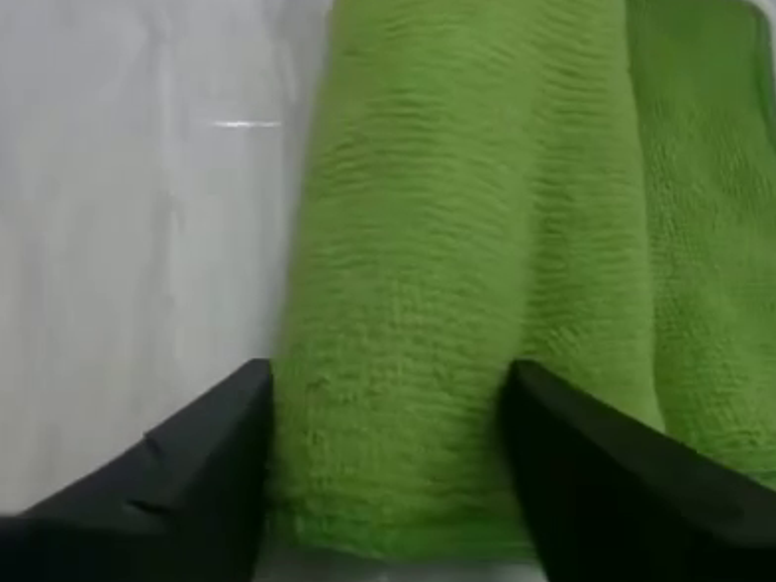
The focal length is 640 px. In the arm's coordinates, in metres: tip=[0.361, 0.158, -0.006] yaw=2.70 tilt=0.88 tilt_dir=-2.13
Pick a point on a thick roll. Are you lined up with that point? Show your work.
Thick roll: pixel (462, 212)
Going straight down, the gripper lands at: (395, 382)
Error right in the image ≈ 0.010 m
Error up in the image ≈ 0.027 m
Image right, in the arm's axes = (cos(yaw), sin(yaw)) = (cos(2.70), sin(2.70)) = (-0.904, 0.427)
Image up, in the arm's axes = (-sin(yaw), cos(yaw)) = (-0.427, -0.904)
Move = error right · image right + error up · image up = 0.010 · (-0.904, 0.427) + 0.027 · (-0.427, -0.904) = (-0.021, -0.020) m
Goal = tip + move = (0.361, 0.158) + (-0.021, -0.020) = (0.340, 0.138) m
Distance to move = √((-0.021)² + (-0.020)²) = 0.029 m
Lined up (within 0.02 m)? 0.029 ≥ 0.02, so no
